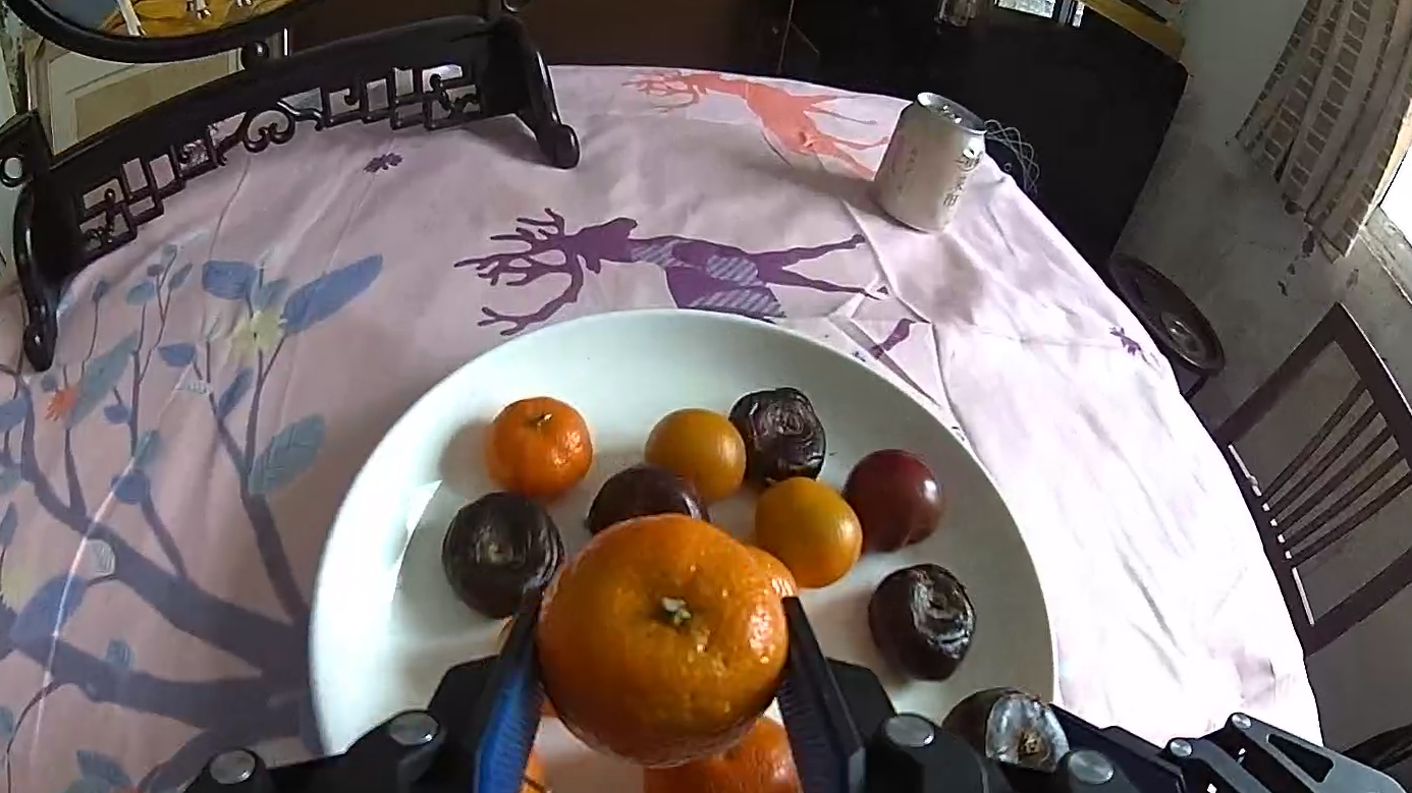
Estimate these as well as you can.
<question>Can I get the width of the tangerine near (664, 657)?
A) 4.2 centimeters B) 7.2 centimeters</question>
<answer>A</answer>
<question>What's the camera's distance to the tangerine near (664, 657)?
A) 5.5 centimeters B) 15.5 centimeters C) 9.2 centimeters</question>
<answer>C</answer>
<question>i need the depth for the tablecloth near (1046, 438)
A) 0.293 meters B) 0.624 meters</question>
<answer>A</answer>
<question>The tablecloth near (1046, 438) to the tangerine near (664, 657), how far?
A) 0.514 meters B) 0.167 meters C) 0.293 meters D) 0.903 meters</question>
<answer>C</answer>
